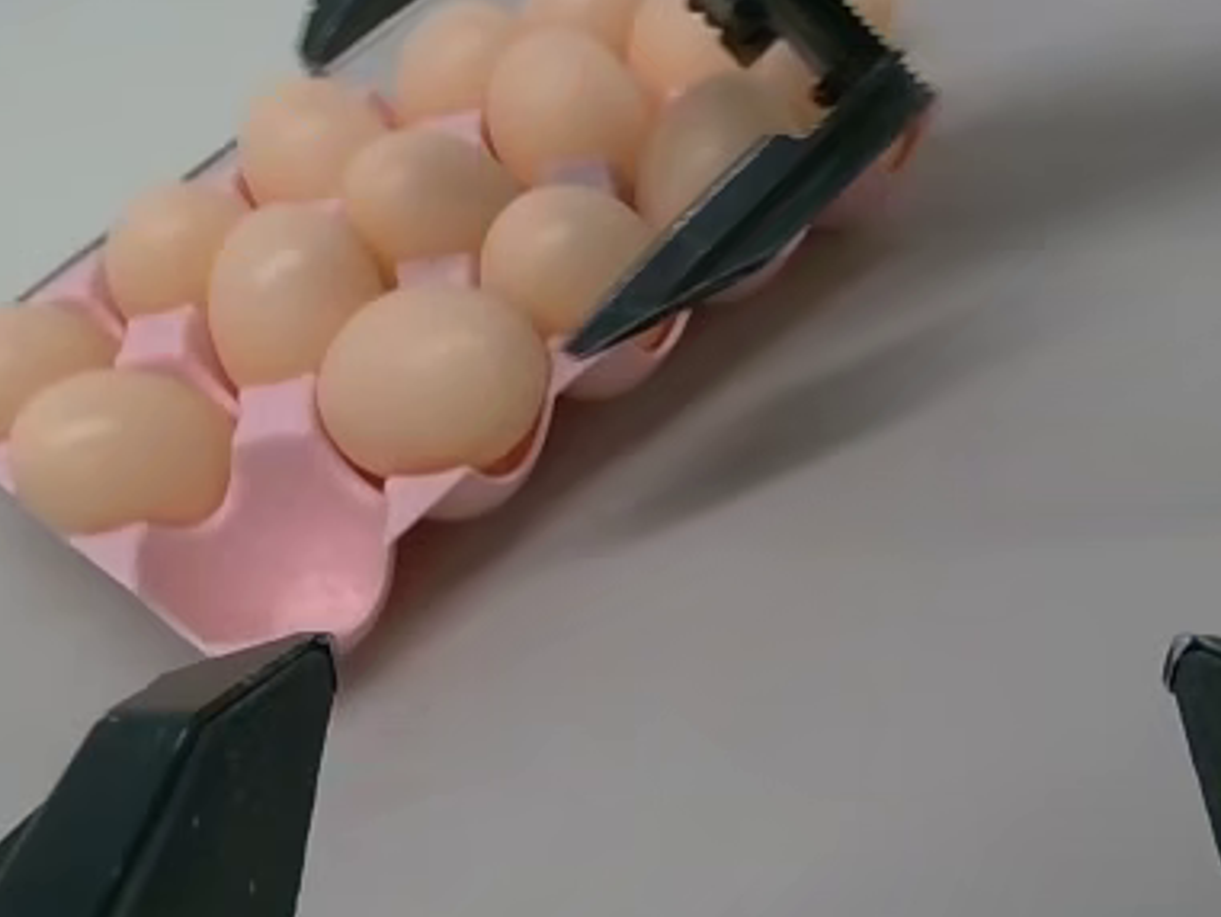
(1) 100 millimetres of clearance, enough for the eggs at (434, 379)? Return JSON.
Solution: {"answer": true}
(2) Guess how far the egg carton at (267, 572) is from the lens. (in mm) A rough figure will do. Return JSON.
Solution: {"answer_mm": 258}
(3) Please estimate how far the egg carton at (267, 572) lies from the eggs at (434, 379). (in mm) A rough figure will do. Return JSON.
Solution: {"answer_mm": 52}
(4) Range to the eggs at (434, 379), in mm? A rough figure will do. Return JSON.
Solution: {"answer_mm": 260}
